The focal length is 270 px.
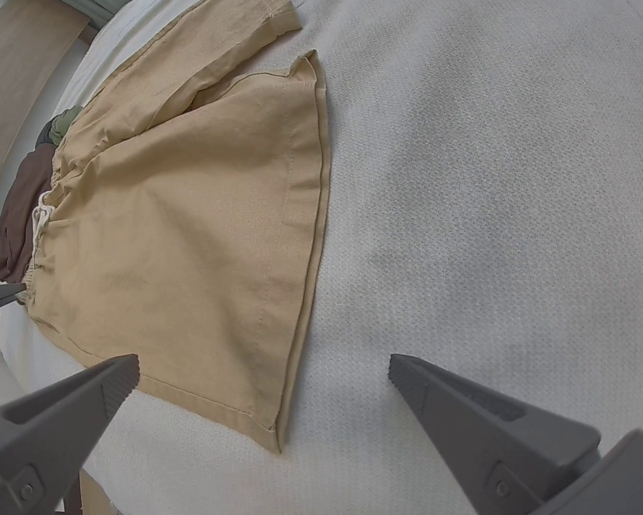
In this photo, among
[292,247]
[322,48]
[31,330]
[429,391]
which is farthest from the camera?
[31,330]

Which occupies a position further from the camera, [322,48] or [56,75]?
[56,75]

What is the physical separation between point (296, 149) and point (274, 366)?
0.382ft

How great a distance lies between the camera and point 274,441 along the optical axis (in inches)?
4.65

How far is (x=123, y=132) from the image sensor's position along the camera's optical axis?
8.27 inches

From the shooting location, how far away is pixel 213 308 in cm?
15.0

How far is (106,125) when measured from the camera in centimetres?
22.0

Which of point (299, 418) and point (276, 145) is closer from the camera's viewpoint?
point (299, 418)

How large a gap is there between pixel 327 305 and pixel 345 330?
0.014m

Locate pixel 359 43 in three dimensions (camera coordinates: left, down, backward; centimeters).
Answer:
(-3.2, -13.9, -14.9)

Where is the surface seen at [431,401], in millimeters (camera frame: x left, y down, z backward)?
(-34, 43, -77)

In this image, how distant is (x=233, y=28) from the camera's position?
0.211 meters

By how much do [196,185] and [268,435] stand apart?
16.8cm

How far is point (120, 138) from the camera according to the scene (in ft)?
0.707

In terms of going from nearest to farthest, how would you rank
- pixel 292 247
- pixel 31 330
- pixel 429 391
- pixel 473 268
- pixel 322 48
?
pixel 429 391
pixel 473 268
pixel 292 247
pixel 322 48
pixel 31 330

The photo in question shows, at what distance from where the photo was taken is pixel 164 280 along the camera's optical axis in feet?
0.563

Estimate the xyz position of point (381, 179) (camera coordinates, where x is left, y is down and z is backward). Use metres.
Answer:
(-0.030, -0.037, -0.128)

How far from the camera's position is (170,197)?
0.190 metres

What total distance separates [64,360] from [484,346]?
363 mm

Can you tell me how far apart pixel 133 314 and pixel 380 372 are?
0.594 feet

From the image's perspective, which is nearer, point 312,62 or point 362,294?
point 362,294

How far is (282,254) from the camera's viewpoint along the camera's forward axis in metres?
0.140

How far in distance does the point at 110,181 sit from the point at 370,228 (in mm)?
278
